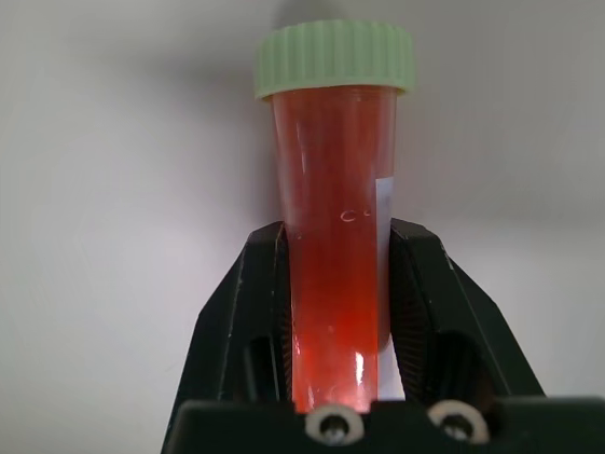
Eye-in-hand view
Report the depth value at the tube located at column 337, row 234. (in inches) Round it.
3
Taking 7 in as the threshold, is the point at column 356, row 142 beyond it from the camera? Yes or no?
No.
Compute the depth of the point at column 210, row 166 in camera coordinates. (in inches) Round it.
4
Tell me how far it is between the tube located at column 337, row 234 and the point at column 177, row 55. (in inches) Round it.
2
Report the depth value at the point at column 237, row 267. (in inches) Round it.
3
